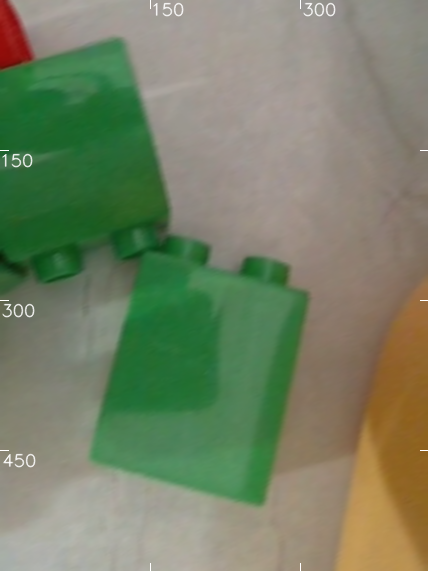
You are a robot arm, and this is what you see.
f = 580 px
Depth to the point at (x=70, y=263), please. 10.2 cm
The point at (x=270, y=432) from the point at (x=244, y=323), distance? 1.9 cm
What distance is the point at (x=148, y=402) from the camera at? 10.3 cm
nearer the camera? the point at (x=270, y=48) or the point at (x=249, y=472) The point at (x=249, y=472)
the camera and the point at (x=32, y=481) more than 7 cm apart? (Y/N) Y
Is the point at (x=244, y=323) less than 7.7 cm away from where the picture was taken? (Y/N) N
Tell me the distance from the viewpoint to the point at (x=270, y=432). 10.4 cm
